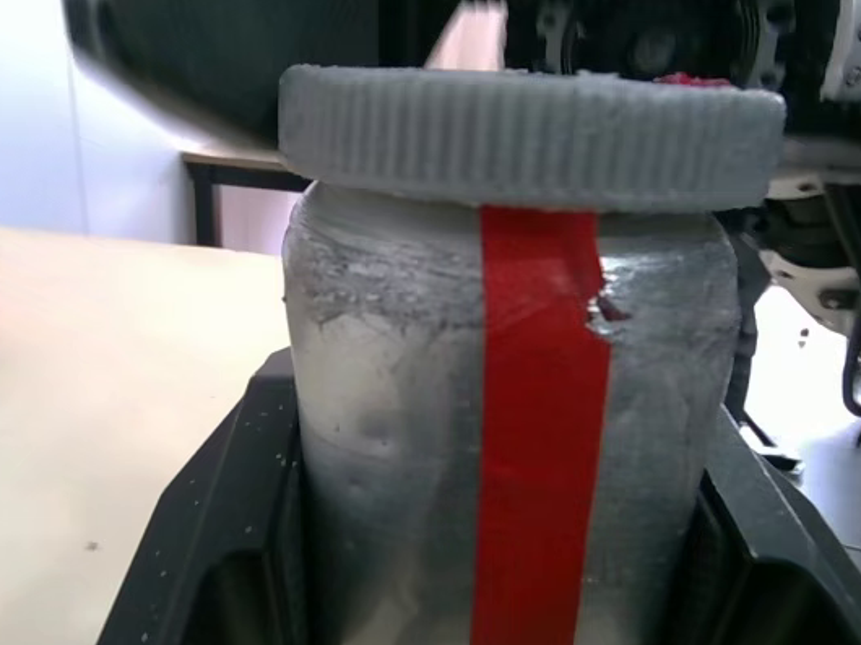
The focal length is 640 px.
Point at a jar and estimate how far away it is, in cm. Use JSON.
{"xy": [515, 483], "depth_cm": 5.7}
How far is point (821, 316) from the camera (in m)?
0.265
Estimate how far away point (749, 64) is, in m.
0.107
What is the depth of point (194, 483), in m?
0.063
